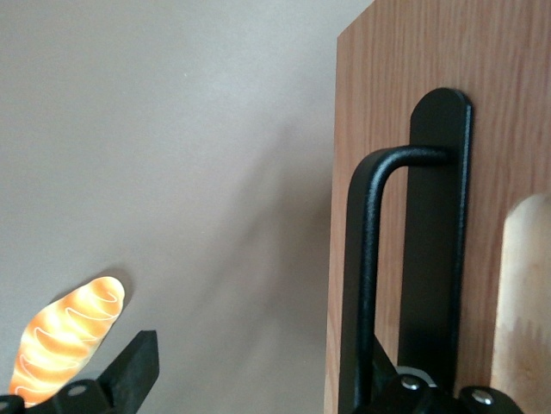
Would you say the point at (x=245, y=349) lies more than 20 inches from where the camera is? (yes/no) No.
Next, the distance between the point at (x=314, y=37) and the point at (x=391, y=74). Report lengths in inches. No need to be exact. 10 inches.
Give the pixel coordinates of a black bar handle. (x=362, y=259)
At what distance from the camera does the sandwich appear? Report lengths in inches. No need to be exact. This photo doesn't show any sandwich.
